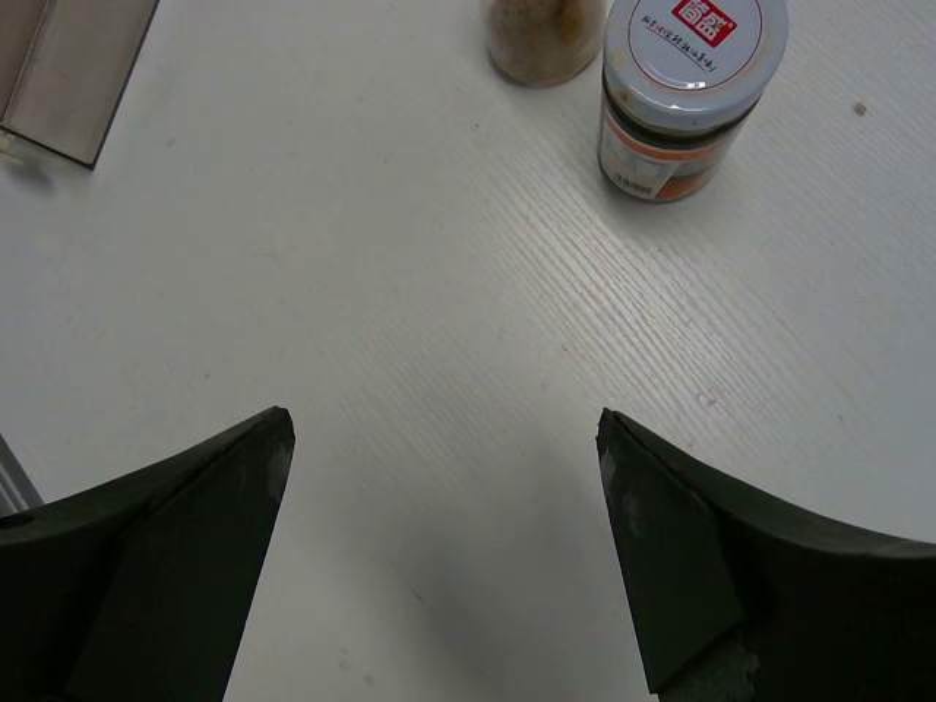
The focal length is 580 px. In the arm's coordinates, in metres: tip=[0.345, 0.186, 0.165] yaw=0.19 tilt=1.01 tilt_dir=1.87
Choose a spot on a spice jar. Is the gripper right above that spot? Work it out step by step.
Spice jar: at (691, 65)
Where the gripper would land: (507, 423)
Error right in the image: about 0.075 m
Error up in the image: about 0.123 m
Image right, in the arm's axes = (cos(yaw), sin(yaw)) = (cos(0.19), sin(0.19)) = (0.982, 0.189)
Image up, in the arm's axes = (-sin(yaw), cos(yaw)) = (-0.189, 0.982)
Move = error right * image right + error up * image up = 0.075 * (0.982, 0.189) + 0.123 * (-0.189, 0.982) = (0.050, 0.135) m
New position = tip + move = (0.345, 0.186) + (0.050, 0.135) = (0.395, 0.321) m
Length of the move = sqrt(0.050^2 + 0.135^2) = 0.144 m
Lined up (within 0.02 m)? 0.144 >= 0.02, so no
